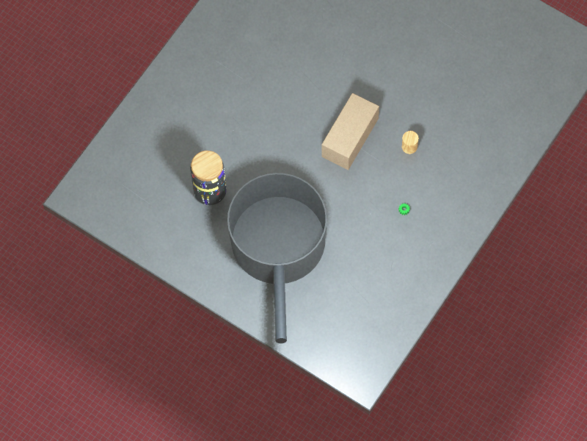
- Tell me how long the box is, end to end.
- 0.15 m
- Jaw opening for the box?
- 0.07 m
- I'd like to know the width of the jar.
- 0.07 m
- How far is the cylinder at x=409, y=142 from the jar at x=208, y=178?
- 0.44 m
